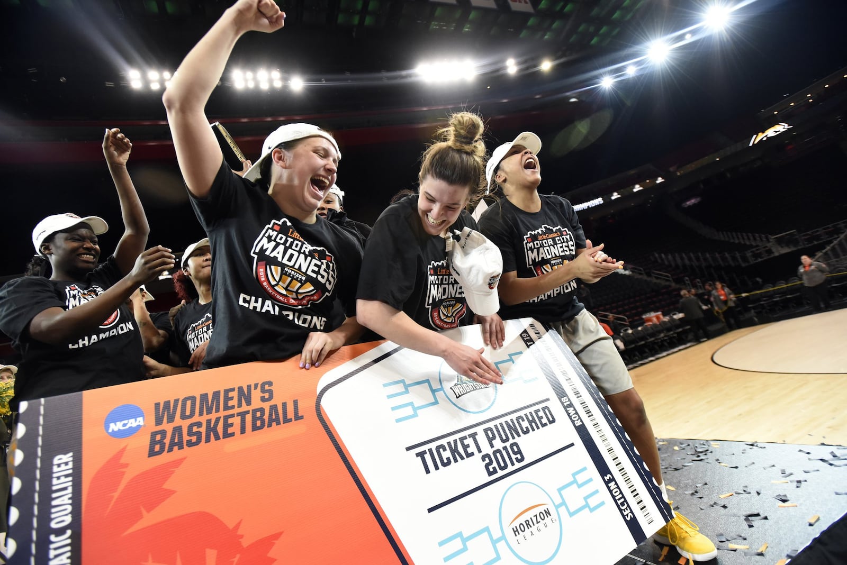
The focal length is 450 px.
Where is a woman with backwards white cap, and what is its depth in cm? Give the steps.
Position in the image: (190, 313)
Opposite edges: (176, 373), (205, 238)
Size in pixels = √((205 - 176)² + (373 - 238)²) = 138 px
True size ≈ 56.7 cm
Depth = focal length · true size / size in pixels = 450 · 56.7 / 138 = 184.9 cm
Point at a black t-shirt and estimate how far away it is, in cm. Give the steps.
Position in the image: (270, 273)
Opposite edges: (224, 162), (294, 354)
Size in pixels = √((294 - 224)² + (354 - 162)²) = 204 px
True size ≈ 49.2 cm
Depth = focal length · true size / size in pixels = 450 · 49.2 / 204 = 108.5 cm
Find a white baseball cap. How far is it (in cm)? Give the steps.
Position in the image: (285, 137)
Opposite edges: (244, 173), (320, 128)
Size in pixels = √((320 - 244)² + (173 - 128)²) = 88 px
True size ≈ 23.1 cm
Depth = focal length · true size / size in pixels = 450 · 23.1 / 88 = 118.1 cm
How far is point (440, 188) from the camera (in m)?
1.150
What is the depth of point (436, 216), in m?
1.168
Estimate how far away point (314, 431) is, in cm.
90.7
